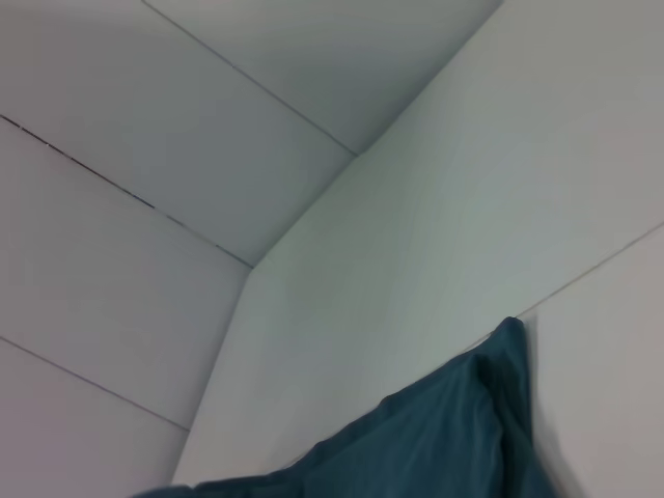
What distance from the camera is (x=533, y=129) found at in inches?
23.87

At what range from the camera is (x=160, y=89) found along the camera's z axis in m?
1.08

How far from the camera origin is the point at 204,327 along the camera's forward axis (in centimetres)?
122.7

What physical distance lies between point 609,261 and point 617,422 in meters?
0.12

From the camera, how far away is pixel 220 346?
122.7 cm

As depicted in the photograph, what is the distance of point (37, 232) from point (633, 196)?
1.00m

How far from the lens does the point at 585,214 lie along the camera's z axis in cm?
46.4

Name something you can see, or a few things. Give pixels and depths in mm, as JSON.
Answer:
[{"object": "shirt", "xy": [446, 436], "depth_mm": 455}]

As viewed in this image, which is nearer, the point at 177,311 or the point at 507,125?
the point at 507,125

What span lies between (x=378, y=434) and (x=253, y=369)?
1.473ft

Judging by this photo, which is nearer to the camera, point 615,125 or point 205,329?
point 615,125

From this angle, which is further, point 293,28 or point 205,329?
point 205,329

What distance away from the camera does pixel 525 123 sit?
24.69 inches

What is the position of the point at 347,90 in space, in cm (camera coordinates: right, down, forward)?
(1.5, -26.2, 102.6)

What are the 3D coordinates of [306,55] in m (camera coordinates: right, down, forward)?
(-0.049, -0.308, 0.992)

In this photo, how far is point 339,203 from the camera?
1.05 m

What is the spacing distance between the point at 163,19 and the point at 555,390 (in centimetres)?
84.9

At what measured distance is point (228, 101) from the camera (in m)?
1.07
